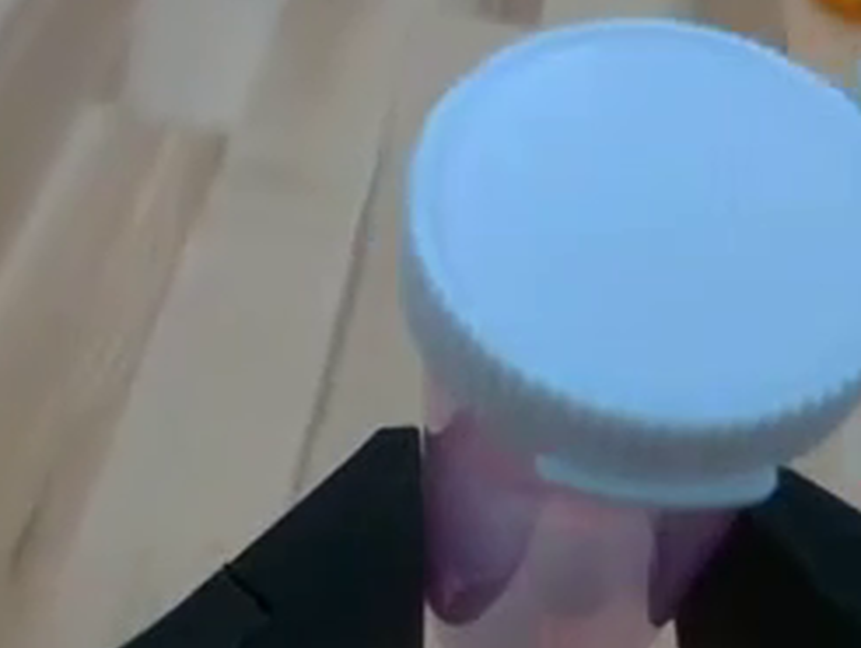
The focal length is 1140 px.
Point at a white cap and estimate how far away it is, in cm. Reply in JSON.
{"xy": [659, 264], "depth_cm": 5.4}
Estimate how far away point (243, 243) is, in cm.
31.3
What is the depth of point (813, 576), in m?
0.073
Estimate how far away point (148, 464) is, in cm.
26.5
